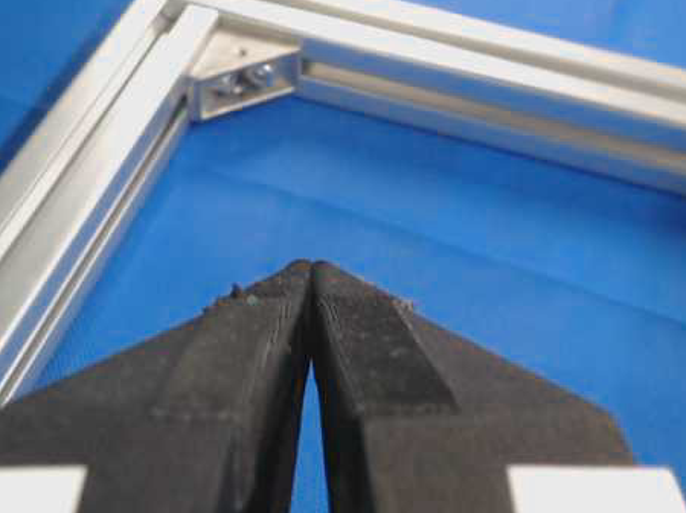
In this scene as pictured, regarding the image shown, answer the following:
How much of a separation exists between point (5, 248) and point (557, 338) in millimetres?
159

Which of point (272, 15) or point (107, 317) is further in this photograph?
point (272, 15)

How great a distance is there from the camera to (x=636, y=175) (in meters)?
0.329

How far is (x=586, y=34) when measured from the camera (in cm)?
38.5

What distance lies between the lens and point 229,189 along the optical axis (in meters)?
0.313

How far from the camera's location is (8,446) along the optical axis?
0.073m

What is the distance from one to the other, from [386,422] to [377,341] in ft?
0.091

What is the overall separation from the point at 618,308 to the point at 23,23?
23.5 cm

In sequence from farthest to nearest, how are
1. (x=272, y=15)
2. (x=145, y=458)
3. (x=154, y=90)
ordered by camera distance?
(x=272, y=15), (x=154, y=90), (x=145, y=458)

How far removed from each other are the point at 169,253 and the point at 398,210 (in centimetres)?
7.5

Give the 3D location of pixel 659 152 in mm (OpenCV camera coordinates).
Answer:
(105, -35, 327)

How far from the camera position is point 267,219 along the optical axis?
12.05 inches

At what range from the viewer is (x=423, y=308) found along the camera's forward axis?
29.0cm

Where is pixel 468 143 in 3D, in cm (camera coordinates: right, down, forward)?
(4.3, -3.9, 33.8)

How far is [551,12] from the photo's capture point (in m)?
0.392

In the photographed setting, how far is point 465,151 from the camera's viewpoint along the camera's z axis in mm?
335

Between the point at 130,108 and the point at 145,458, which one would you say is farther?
the point at 130,108

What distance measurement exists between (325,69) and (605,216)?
0.354 feet

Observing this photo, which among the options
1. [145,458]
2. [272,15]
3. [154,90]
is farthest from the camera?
[272,15]

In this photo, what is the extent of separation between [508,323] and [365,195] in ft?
0.210

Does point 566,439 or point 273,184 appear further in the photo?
point 273,184

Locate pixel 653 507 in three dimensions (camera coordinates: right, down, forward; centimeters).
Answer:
(2.1, 1.7, 6.8)

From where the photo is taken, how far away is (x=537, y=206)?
32.2 centimetres
